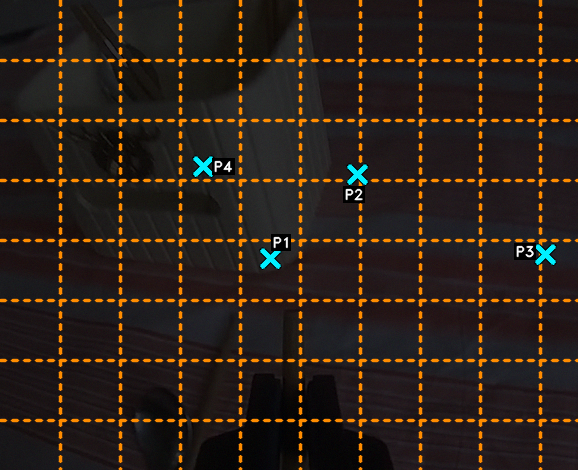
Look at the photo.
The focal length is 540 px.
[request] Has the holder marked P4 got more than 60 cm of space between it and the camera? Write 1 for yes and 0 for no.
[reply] 0
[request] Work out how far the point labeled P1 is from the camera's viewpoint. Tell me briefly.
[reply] Estimated at 31.7 cm.
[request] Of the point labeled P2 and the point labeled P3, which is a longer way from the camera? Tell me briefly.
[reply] The point labeled P2 lies farther out.
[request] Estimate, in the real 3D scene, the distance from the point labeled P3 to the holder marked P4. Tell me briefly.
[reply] It's about 20.3 cm.
